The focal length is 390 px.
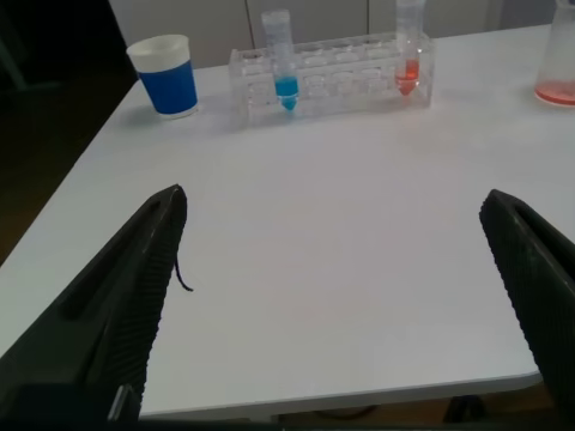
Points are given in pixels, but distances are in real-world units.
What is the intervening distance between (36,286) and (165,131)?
254mm

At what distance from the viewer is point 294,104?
18.60 inches

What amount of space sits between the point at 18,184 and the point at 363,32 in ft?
5.815

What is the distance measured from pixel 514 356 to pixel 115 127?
51.7 centimetres

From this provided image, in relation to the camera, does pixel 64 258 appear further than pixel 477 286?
Yes

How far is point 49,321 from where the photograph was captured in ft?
0.242

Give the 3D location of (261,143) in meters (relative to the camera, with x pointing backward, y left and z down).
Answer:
(-0.451, 0.030, -0.084)

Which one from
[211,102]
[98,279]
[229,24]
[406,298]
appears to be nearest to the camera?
[98,279]

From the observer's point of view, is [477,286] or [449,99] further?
[449,99]

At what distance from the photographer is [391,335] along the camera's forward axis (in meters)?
0.247

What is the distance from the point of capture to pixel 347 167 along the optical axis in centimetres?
39.4

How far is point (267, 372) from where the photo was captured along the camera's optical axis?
9.43 inches

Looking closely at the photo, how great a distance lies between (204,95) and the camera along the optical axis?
0.577 metres

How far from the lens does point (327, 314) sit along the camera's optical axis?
265mm

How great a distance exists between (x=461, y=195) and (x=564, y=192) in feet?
0.281

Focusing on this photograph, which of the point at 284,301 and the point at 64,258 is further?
the point at 64,258

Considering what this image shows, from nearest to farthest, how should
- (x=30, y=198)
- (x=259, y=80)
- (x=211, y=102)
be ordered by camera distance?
1. (x=259, y=80)
2. (x=211, y=102)
3. (x=30, y=198)

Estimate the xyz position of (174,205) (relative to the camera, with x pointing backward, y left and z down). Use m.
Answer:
(-0.111, 0.032, -0.003)

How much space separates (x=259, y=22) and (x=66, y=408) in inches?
53.73

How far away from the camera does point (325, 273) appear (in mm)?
293

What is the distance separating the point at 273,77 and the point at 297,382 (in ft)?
1.125

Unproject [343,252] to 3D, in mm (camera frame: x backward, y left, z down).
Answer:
(-308, -45, 29)

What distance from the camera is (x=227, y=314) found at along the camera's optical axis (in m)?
0.276
